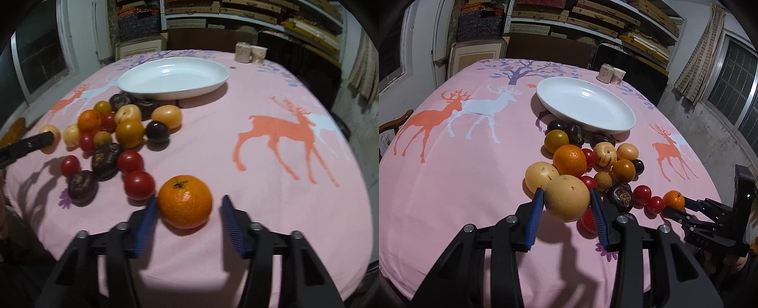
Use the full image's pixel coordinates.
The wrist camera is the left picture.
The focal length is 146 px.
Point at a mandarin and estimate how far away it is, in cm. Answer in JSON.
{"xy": [184, 201], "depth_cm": 10.0}
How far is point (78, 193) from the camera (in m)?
0.12
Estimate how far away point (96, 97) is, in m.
0.29
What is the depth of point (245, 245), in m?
0.06
